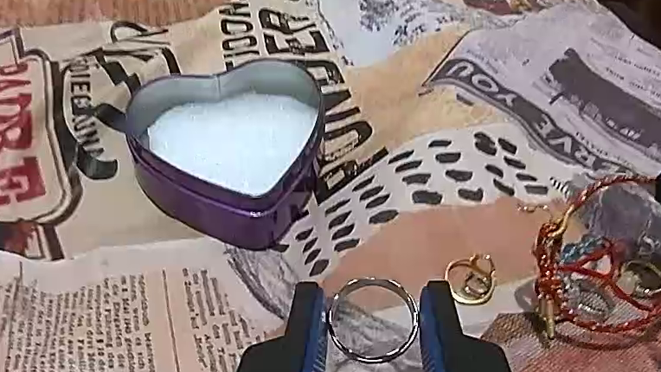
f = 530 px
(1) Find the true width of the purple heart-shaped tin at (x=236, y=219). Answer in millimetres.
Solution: 88
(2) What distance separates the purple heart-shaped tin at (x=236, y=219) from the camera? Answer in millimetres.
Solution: 225
